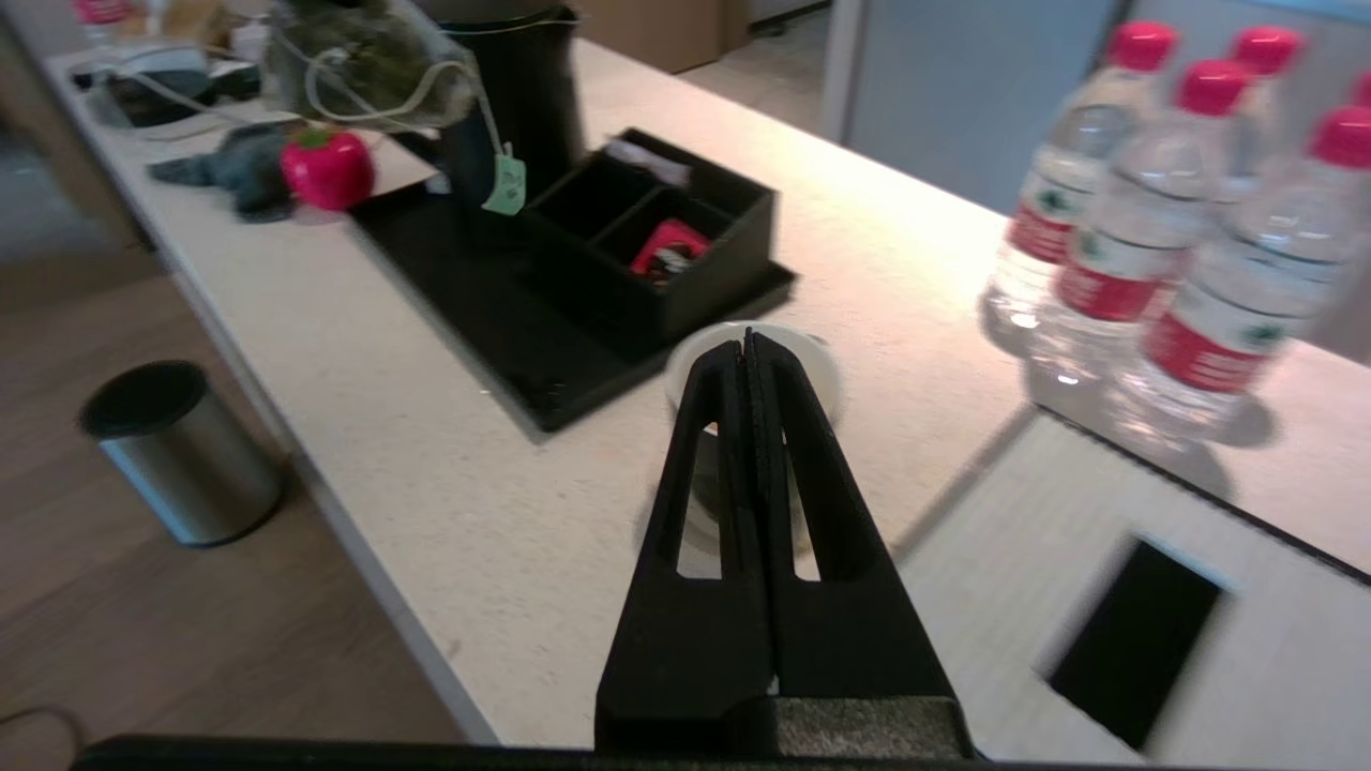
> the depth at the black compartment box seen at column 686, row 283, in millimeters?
475 mm
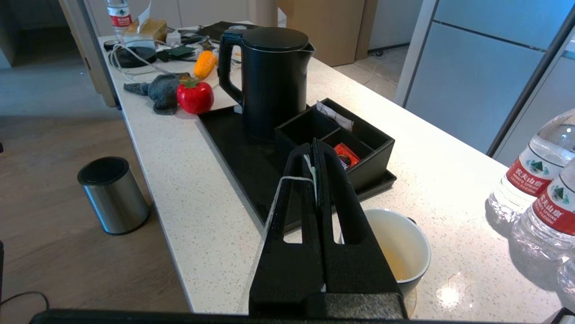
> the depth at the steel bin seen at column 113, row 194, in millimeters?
1322 mm
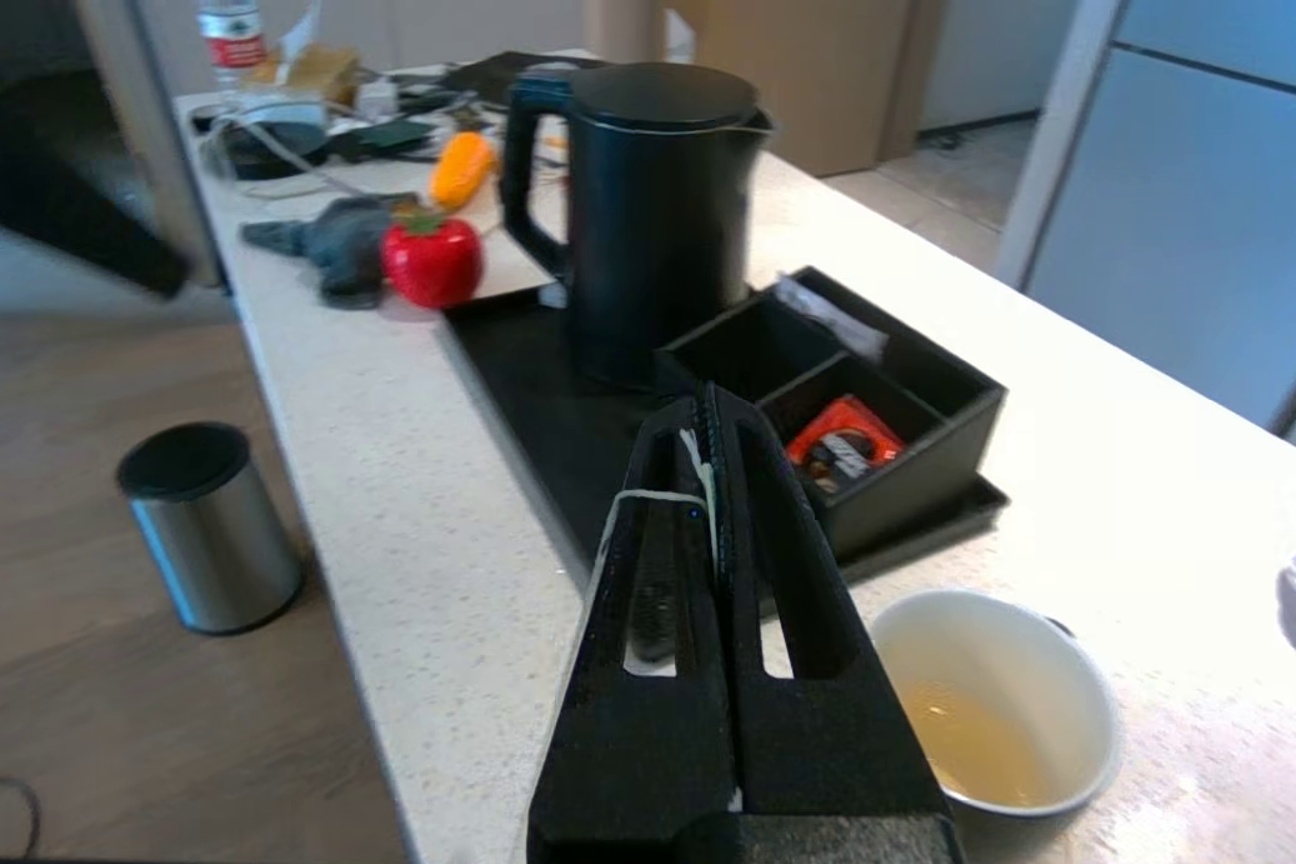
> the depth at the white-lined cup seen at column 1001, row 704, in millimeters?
312 mm
